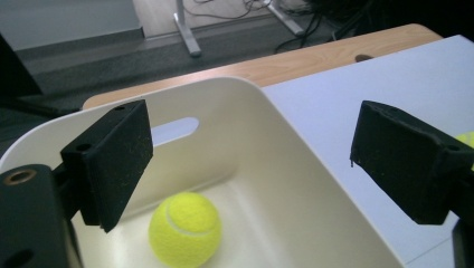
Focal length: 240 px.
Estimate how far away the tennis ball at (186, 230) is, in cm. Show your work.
Physical size ~ 6.5 cm
Edges: (149, 230), (220, 230)
Apparent size = 220 - 149 = 71 px
Depth = focal length * physical size / apparent size = 240 * 6.5 / 71 = 22.0 cm
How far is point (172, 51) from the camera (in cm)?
152.2
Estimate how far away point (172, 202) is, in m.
0.223
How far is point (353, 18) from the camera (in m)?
1.445
